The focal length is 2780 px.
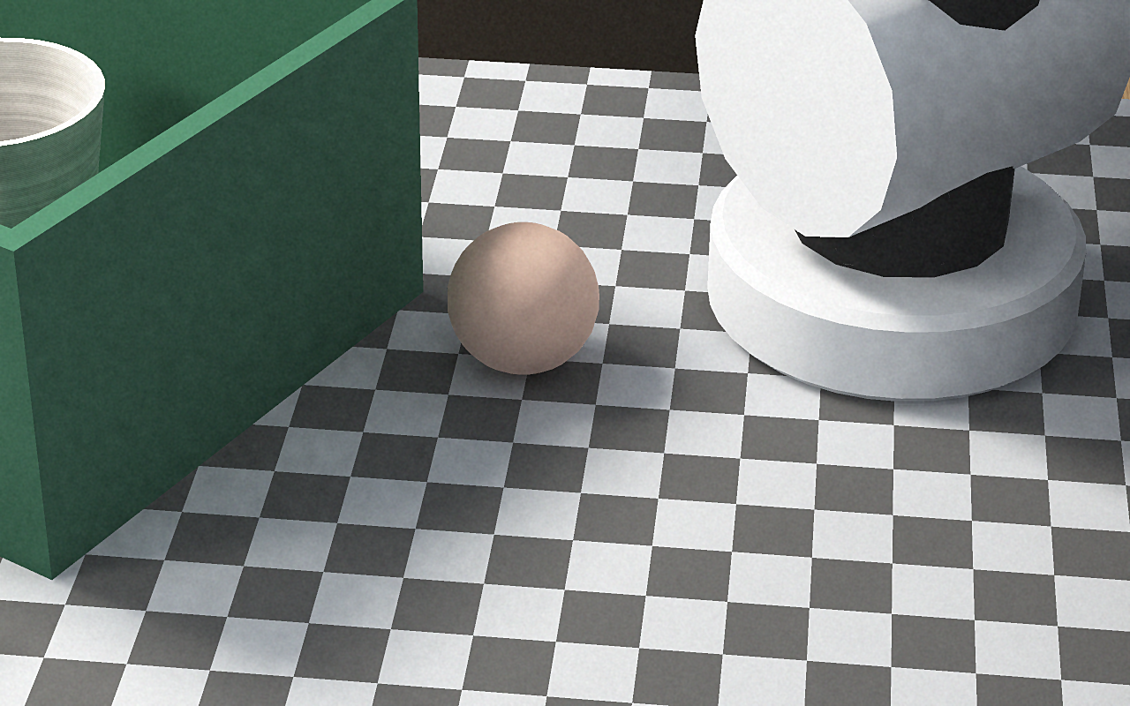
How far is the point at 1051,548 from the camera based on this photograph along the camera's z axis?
2.899 feet

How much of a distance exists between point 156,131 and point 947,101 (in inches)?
12.06

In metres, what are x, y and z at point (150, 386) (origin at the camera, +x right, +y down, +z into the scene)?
(-0.131, 0.011, 0.878)

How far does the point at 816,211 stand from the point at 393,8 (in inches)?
6.16

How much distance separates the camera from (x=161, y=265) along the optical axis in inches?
33.95

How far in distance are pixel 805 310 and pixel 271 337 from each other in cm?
18.0

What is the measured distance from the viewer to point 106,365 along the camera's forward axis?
85.4 centimetres

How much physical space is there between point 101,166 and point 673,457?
27.1cm

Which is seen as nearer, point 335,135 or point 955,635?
point 955,635

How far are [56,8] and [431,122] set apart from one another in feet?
0.529

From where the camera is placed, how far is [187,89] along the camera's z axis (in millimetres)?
1010

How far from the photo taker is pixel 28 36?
3.425 feet

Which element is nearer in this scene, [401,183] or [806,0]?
[806,0]

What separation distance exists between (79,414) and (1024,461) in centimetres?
30.9

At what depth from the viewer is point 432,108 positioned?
1.119m

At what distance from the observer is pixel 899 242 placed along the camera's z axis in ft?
3.095

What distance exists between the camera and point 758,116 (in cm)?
93.7

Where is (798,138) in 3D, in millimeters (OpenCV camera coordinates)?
(77, -71, 923)

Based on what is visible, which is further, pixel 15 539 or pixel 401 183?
pixel 401 183

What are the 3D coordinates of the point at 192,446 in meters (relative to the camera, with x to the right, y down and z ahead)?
(-0.121, 0.030, 0.909)

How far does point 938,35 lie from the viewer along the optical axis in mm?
888
